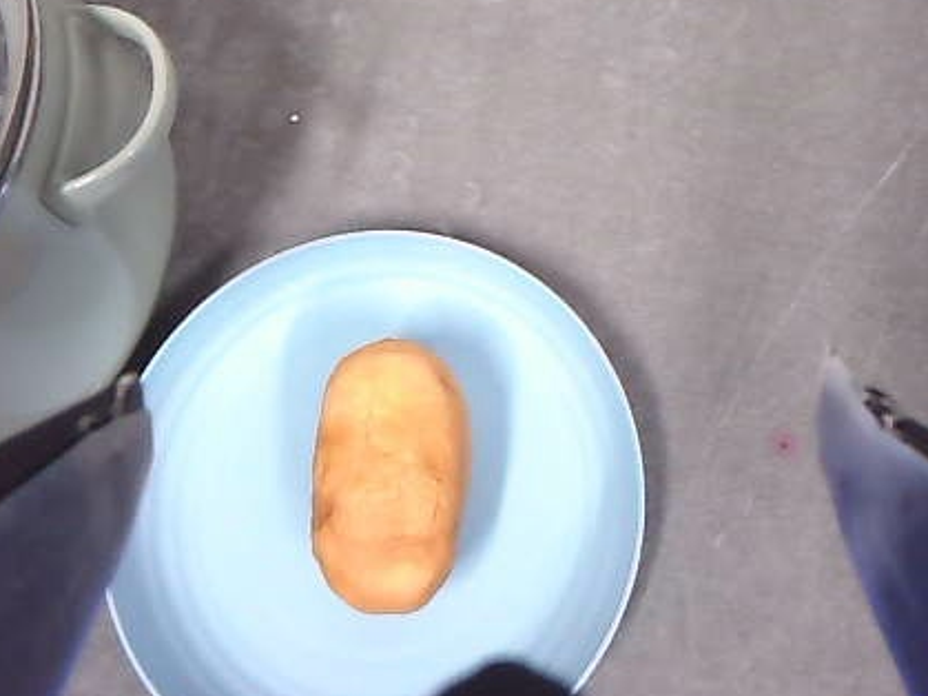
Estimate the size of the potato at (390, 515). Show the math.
Real size: about 9.1 cm
Endpoints: (390, 340), (390, 612)
Apparent size = 612 - 340 = 272 px
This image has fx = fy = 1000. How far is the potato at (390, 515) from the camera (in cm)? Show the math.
Depth = focal length * real size / apparent size = 1000 * 9.1 / 272 = 33.5 cm
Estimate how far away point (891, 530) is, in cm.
9.3
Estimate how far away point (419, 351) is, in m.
0.36
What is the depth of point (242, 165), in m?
0.45
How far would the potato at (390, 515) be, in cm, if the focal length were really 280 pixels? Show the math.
Depth = focal length * real size / apparent size = 280 * 9.1 / 272 = 9.4 cm
